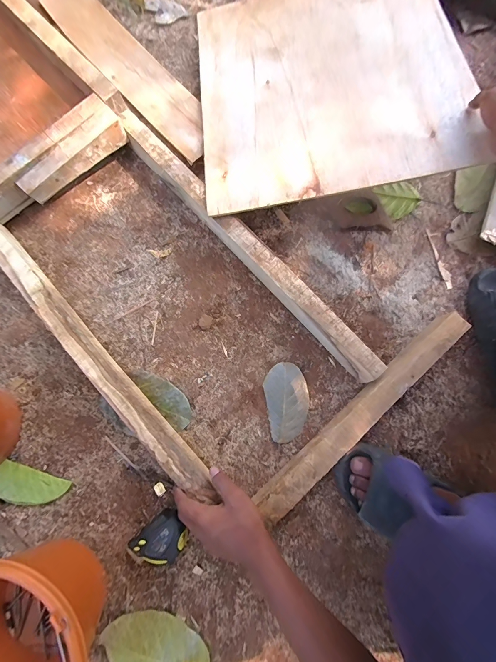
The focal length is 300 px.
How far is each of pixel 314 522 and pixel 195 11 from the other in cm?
109.4

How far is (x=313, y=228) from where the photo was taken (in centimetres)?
61.0

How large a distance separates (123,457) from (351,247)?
0.578 metres

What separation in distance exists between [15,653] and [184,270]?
25.37 inches

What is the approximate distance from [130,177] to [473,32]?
0.862 meters

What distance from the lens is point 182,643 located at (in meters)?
0.462

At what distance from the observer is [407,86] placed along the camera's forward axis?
0.549 m

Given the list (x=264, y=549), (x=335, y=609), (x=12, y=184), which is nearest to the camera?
(x=264, y=549)

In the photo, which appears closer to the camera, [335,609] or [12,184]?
[335,609]

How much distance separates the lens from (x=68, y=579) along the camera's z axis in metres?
0.500

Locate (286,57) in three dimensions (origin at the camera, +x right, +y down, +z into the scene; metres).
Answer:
(0.079, -0.554, 0.616)

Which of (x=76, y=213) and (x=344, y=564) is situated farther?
(x=76, y=213)

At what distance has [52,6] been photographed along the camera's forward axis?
2.232 ft

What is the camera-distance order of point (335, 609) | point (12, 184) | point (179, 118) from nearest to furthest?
point (335, 609)
point (12, 184)
point (179, 118)

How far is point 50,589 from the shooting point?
1.127 ft

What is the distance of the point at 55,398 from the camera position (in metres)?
0.546

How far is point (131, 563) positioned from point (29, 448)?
0.843 feet

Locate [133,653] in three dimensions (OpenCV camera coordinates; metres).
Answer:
(-0.169, 0.476, 0.450)

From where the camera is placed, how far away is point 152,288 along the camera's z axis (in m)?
0.585

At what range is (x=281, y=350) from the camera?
0.568 metres

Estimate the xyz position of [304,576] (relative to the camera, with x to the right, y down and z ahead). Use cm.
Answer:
(9.1, 39.6, 49.0)

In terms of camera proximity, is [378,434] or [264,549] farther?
[378,434]

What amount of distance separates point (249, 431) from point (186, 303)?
0.262 meters
